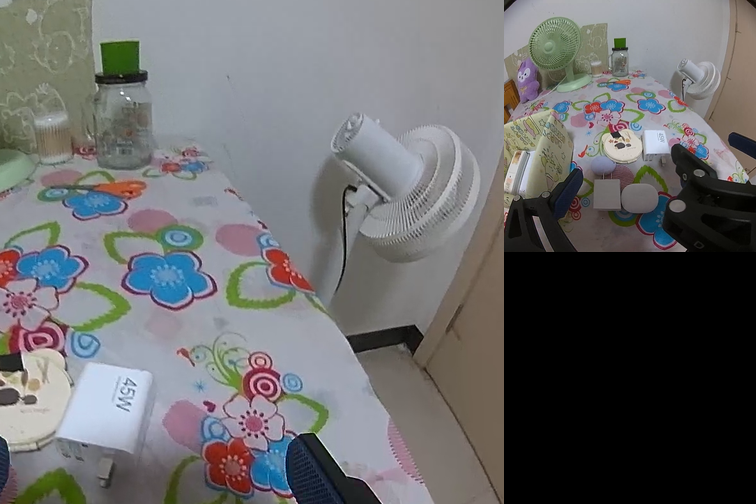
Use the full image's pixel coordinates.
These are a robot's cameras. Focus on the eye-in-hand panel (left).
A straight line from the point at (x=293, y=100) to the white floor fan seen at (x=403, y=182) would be 24.9 centimeters long.
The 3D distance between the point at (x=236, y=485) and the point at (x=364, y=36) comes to 79.9 centimeters.
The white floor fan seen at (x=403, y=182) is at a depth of 66.4 centimeters.
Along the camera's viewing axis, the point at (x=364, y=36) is 69.4 centimeters out.
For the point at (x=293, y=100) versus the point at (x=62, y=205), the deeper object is the point at (x=293, y=100).
